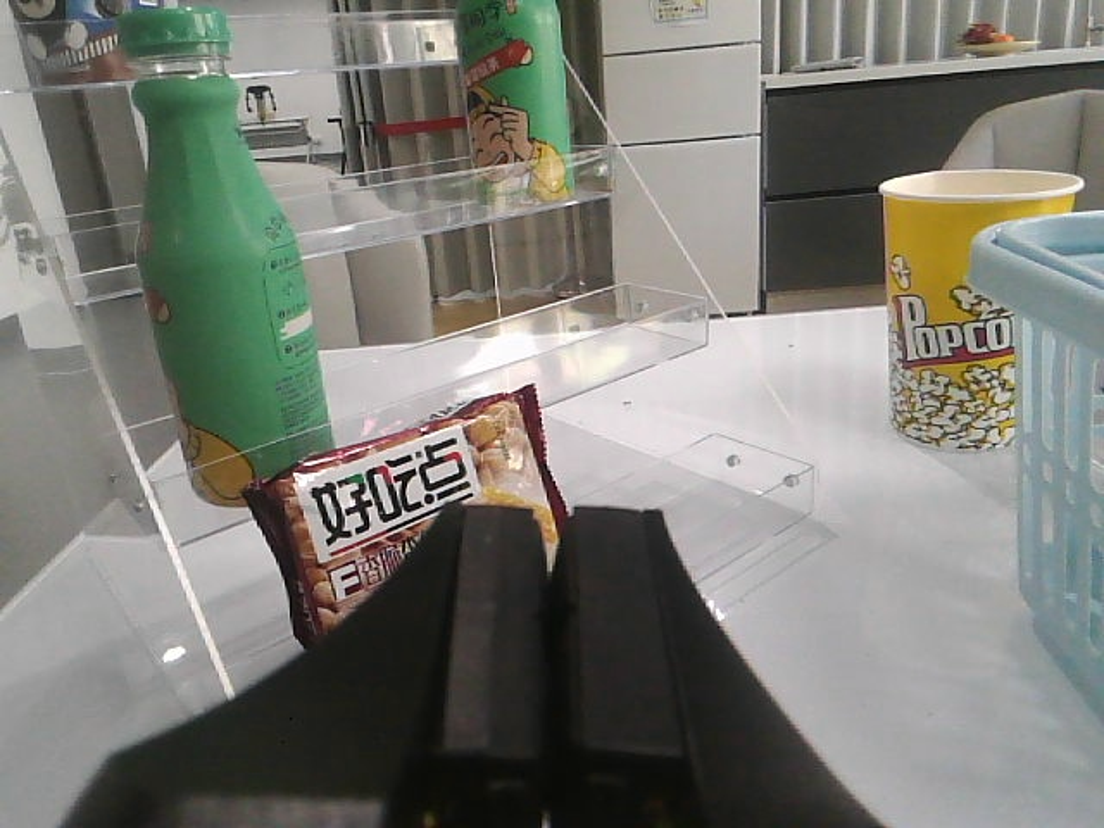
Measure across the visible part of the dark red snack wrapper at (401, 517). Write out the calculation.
Physical size ≈ 12.8 cm
Opposite edges: (277, 560), (547, 469)
Size in pixels = √((547 − 277)² + (560 − 469)²) = 285 px
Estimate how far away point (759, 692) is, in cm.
7.9
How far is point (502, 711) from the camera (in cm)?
7.6
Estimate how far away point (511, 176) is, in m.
0.50
